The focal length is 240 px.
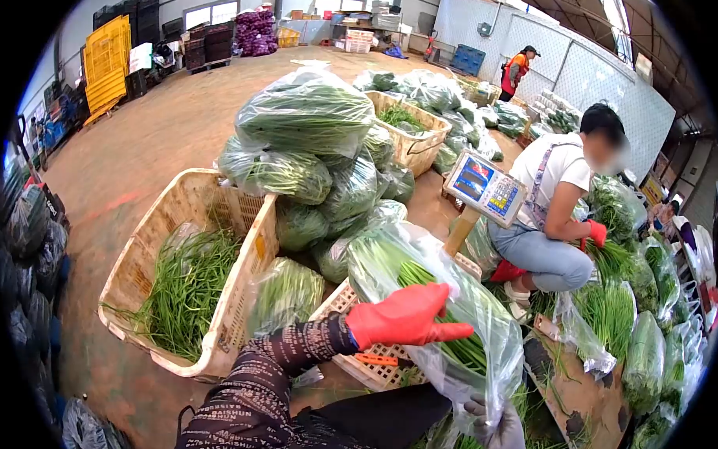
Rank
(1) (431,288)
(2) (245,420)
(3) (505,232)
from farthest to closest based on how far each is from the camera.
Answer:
1. (3) (505,232)
2. (1) (431,288)
3. (2) (245,420)

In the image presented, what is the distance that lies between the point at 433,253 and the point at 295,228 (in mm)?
494

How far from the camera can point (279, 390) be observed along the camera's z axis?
0.22 m

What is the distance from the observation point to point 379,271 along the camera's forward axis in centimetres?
51.7

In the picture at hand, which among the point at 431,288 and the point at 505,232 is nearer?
the point at 431,288

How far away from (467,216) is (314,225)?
0.52 m

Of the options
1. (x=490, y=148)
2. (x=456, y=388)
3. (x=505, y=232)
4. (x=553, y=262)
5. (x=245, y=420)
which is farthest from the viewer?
(x=490, y=148)

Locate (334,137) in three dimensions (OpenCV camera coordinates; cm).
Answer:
(-7.5, -27.2, 71.5)

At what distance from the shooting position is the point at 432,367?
37.2 centimetres

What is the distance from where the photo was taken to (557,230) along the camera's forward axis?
60.7 cm

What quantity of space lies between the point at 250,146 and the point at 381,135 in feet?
1.63

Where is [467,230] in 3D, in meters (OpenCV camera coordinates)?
(0.369, 0.017, 0.767)

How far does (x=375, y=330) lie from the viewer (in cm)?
26.9

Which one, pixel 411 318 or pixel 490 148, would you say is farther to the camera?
pixel 490 148

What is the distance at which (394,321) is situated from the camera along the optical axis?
27.3 cm

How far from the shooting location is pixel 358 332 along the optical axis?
0.884ft

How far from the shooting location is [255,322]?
0.61 metres

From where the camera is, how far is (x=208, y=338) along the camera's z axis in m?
0.40

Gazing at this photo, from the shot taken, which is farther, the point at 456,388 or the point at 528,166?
the point at 528,166

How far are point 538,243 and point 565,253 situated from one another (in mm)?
111

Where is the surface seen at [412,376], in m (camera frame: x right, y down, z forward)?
(0.146, 0.417, 0.559)

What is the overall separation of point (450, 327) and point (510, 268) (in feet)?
2.68

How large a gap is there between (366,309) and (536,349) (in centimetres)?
86.2
